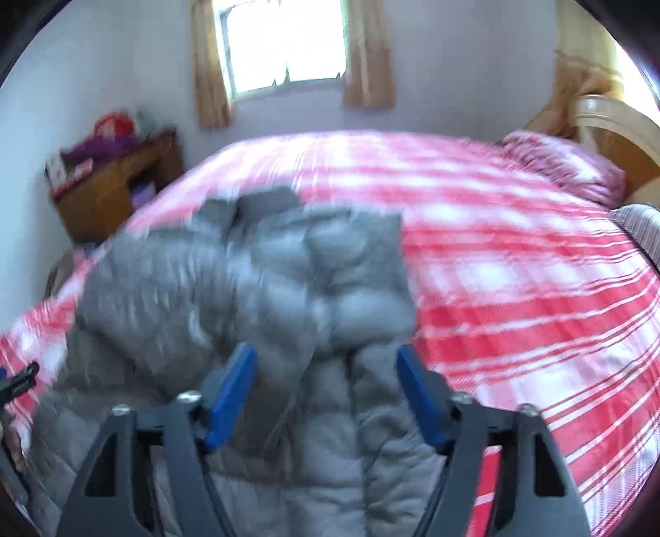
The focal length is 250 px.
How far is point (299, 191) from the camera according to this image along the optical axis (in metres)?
0.502

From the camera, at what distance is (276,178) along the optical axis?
0.591 meters

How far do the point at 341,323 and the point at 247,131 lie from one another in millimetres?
2122

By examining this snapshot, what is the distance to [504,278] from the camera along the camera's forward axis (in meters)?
0.263

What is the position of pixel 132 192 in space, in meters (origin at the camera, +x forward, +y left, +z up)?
(1.413, 1.425, 0.667)

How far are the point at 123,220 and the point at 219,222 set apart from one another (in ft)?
4.916

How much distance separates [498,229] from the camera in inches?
13.61

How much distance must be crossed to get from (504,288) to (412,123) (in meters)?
1.919

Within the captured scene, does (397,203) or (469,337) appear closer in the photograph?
(469,337)

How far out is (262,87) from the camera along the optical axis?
157.1cm

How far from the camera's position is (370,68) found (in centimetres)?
129.5

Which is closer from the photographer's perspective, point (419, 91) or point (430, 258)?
point (430, 258)

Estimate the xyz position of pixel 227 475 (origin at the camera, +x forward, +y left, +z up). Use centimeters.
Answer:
(12.1, 6.2, -12.8)

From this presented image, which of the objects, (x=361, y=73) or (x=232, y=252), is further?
(x=361, y=73)

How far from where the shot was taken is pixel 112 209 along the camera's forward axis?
3.795ft

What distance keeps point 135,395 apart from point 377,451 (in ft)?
0.686

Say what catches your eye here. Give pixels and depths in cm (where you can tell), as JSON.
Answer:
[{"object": "red-and-white plaid bedspread", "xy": [515, 269], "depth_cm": 27.1}, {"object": "grey quilted jacket", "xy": [264, 272]}, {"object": "pale wooden headboard", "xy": [614, 123]}]

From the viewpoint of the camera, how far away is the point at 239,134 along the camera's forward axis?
1780 millimetres
